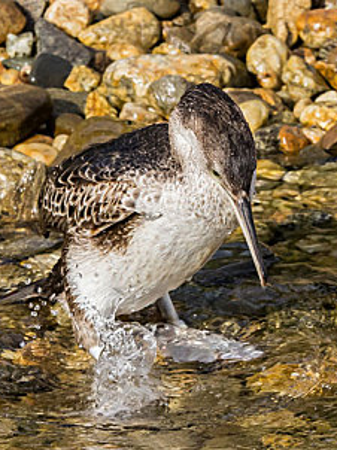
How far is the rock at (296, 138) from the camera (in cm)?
980.5
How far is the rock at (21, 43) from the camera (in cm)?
1124.2
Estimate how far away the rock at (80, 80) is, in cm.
1075.8
